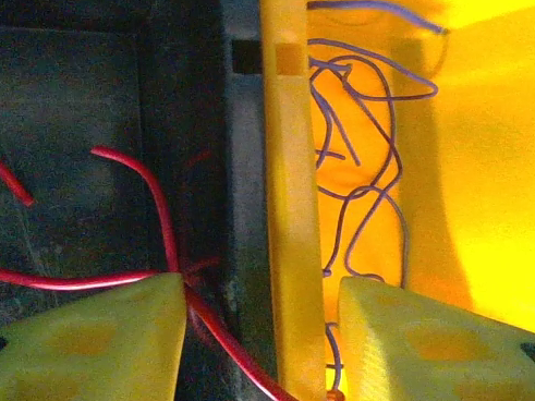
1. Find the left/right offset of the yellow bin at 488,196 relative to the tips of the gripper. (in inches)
3.3 in right.
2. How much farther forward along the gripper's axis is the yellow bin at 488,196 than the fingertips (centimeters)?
6.2 cm.
